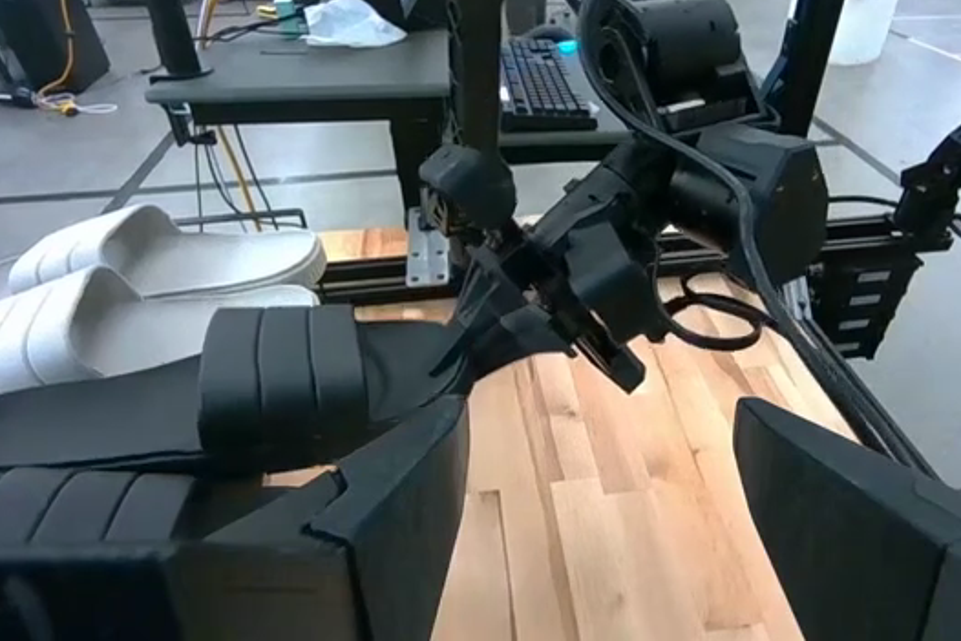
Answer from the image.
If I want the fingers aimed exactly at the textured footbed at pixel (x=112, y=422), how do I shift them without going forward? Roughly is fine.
25 cm to the left and 11 cm down
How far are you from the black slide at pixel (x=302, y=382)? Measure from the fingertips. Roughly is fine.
24 cm
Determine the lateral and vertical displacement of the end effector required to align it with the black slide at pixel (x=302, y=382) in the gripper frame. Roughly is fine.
14 cm to the left and 8 cm down
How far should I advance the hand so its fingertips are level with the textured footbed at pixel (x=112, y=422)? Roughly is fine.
18 cm
